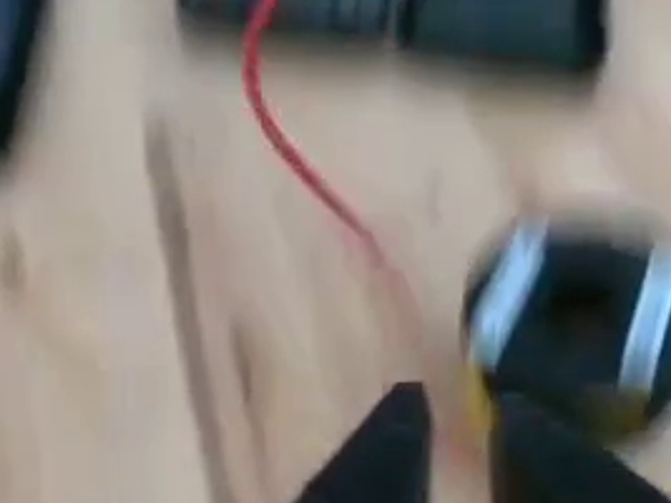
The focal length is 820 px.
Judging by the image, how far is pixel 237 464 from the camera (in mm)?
247

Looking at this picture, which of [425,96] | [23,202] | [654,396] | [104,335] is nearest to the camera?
[654,396]

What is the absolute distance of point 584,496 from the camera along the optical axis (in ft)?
0.239

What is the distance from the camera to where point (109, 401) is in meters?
0.258

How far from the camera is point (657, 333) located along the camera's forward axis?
22.4 cm

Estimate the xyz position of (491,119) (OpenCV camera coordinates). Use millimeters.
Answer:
(65, -55, 338)

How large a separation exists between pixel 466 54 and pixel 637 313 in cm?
15.9

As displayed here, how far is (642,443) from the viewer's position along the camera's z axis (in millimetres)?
252

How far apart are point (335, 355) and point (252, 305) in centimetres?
3.4

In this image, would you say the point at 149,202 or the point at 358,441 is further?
the point at 149,202

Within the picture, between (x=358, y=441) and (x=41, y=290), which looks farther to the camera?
(x=41, y=290)

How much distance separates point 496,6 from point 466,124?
2.90 inches

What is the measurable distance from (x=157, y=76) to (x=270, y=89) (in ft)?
0.154

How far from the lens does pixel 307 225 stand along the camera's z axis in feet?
0.990

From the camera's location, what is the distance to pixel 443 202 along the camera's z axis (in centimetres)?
31.1

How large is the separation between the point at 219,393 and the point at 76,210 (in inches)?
3.64

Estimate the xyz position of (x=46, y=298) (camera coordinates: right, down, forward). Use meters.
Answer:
(-0.096, 0.016, 0.280)

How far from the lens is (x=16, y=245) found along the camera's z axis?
0.292m

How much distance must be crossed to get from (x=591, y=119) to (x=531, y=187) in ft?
0.163

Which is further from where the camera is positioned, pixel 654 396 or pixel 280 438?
pixel 280 438

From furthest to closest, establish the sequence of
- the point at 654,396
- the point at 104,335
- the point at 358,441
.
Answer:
the point at 104,335 > the point at 654,396 > the point at 358,441

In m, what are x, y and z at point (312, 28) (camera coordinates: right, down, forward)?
(-0.009, -0.093, 0.348)

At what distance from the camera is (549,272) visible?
0.806 feet
